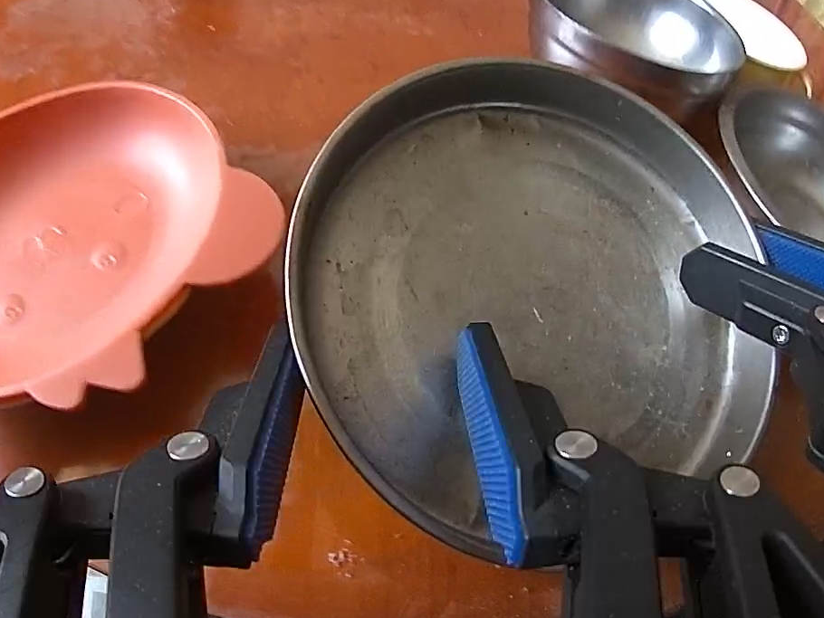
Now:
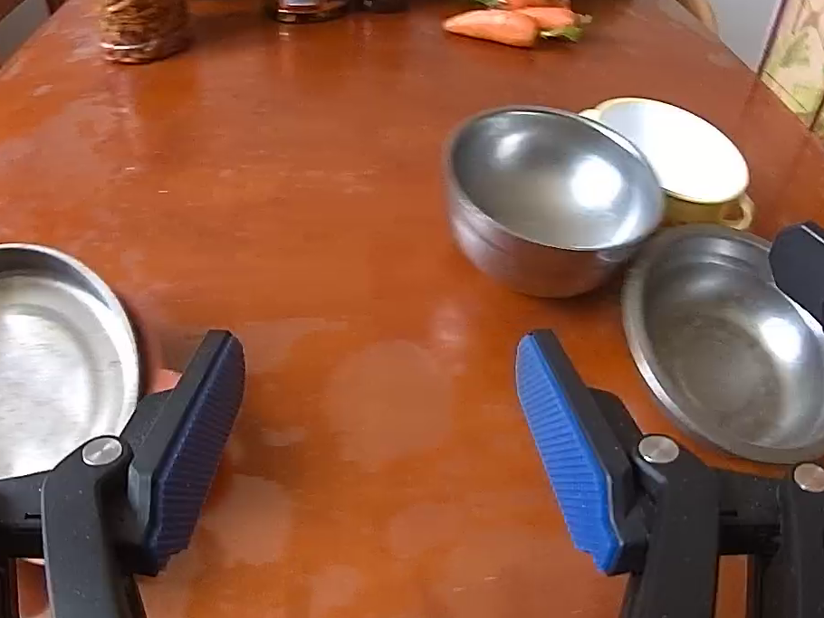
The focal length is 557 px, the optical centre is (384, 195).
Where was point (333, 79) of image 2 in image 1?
out of view
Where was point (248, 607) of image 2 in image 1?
[320, 464]
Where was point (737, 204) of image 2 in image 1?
[800, 78]
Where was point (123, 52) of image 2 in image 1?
out of view
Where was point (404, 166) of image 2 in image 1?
[466, 16]
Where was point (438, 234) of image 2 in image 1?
hidden
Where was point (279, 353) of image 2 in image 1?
hidden
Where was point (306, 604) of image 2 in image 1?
hidden
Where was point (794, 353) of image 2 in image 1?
out of view
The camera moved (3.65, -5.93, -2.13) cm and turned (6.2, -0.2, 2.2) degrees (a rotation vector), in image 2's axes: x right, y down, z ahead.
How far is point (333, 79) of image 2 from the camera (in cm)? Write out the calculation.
In image 1: out of view, so can't triangulate
Estimated depth ≈ 45.5 cm
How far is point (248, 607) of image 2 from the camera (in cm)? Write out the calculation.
In image 1: (320, 464)
Lens distortion: too large to triangulate
Estimated depth ≈ 16.4 cm
